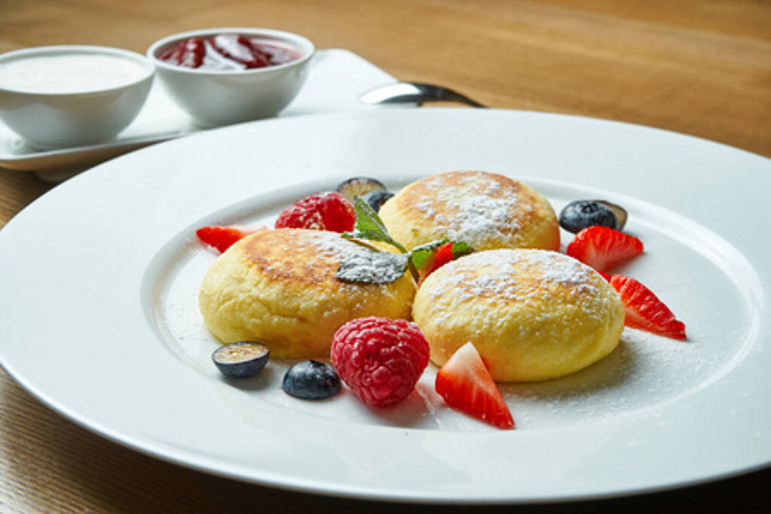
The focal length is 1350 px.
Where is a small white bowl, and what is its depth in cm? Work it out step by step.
Position in the image: (233, 84)
Opposite edges: (163, 83), (305, 76)
Apparent size = √((305 - 163)² + (83 - 76)²) = 142 px
True size ≈ 5.5 cm
Distance = focal length × true size / apparent size = 1350 × 5.5 / 142 = 52.3 cm
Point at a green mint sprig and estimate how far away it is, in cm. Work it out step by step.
Position in the image: (386, 259)
Opposite edges: (343, 237), (470, 252)
Apparent size = √((470 - 343)² + (252 - 237)²) = 128 px
True size ≈ 3.7 cm
Distance = focal length × true size / apparent size = 1350 × 3.7 / 128 = 39.0 cm
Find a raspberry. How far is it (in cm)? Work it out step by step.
Position in the image: (381, 358)
Opposite edges: (333, 345), (422, 370)
Apparent size = √((422 - 333)² + (370 - 345)²) = 92 px
True size ≈ 2.3 cm
Distance = focal length × true size / apparent size = 1350 × 2.3 / 92 = 33.7 cm
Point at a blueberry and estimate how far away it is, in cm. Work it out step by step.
Position in the image: (586, 216)
Opposite edges: (561, 216), (614, 215)
Apparent size = √((614 - 561)² + (216 - 215)²) = 53 px
True size ≈ 1.7 cm
Distance = focal length × true size / apparent size = 1350 × 1.7 / 53 = 43.3 cm
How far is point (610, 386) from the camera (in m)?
0.357
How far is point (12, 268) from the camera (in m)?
0.381
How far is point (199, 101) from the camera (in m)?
0.522
